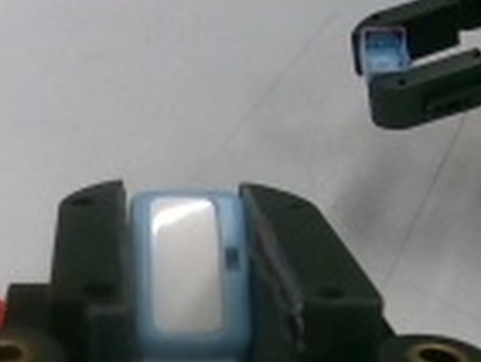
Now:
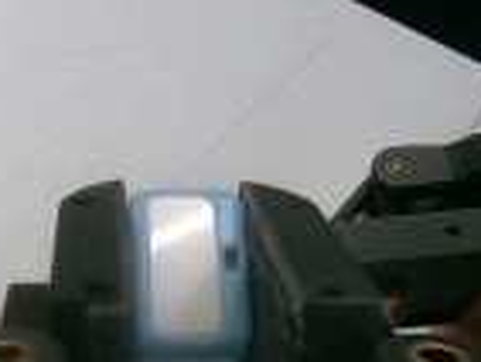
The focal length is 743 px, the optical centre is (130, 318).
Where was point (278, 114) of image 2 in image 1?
[292, 93]
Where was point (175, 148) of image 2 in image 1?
[202, 134]
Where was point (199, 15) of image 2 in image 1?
[210, 5]
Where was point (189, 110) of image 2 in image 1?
[210, 98]
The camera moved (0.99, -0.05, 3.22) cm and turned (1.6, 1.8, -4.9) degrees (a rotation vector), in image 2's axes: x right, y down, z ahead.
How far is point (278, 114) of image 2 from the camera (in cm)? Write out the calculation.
Match in image 1: (292, 93)
Lens distortion: small
With the camera's turn undone = (292, 93) rotated by (-1.6, -1.8, 4.9) degrees = (284, 130)
Disparity in y = 130 - 114 = 16 px
Pixels from centre = 130 - 318 = -188 px
Depth = (focal length * move down - pixels from centre * move ahead) / disparity = (743 * (-0.05) - (-188) * 3.22) / 16 = (-37.15 - (-605.36)) / 16 = 568.21 / 16 = 35.5 cm
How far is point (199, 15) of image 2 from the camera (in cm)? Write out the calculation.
Match in image 1: (210, 5)
Lens distortion: small
With the camera's turn undone = (210, 5) rotated by (-1.6, -1.8, 4.9) degrees = (211, 37)
Disparity in y = 37 - 15 = 22 px
Pixels from centre = 37 - 318 = -281 px
Depth = (focal length * move down - pixels from centre * move ahead) / disparity = (743 * (-0.05) - (-281) * 3.22) / 22 = (-37.15 - (-904.82)) / 22 = 867.67 / 22 = 39.4 cm
